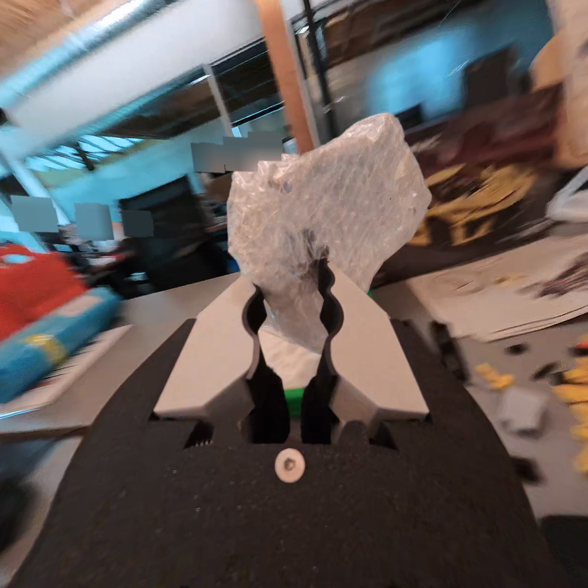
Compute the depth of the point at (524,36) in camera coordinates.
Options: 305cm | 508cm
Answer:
305cm
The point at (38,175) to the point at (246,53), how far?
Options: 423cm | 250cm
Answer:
423cm
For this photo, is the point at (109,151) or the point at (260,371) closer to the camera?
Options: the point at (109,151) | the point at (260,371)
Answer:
the point at (260,371)
